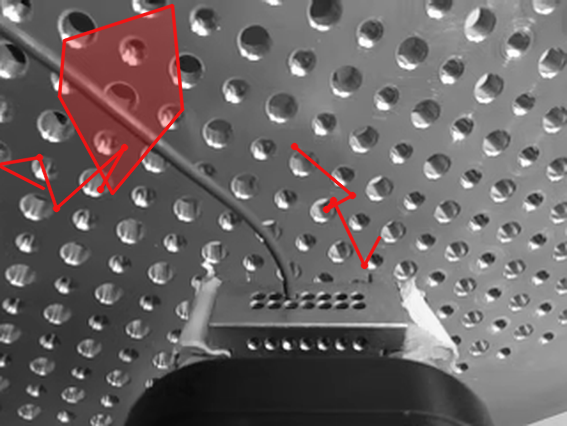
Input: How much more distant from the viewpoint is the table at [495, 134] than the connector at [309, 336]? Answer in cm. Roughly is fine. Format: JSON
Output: {"answer_cm": 7}
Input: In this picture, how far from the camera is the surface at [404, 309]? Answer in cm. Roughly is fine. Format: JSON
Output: {"answer_cm": 12}
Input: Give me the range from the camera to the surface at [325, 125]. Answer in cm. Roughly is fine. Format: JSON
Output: {"answer_cm": 17}
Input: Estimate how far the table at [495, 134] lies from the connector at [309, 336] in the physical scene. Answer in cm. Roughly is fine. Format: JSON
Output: {"answer_cm": 11}
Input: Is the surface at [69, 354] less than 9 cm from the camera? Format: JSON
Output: {"answer": false}
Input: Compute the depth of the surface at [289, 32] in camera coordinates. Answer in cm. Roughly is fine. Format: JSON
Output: {"answer_cm": 15}
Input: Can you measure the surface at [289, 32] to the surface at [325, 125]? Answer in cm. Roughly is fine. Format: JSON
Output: {"answer_cm": 3}
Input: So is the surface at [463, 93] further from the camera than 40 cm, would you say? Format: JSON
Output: {"answer": false}
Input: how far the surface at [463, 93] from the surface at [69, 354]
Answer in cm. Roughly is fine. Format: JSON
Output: {"answer_cm": 17}
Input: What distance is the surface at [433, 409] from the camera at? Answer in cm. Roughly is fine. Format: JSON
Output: {"answer_cm": 7}
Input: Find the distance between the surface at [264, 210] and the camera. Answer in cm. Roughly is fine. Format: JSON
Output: {"answer_cm": 18}
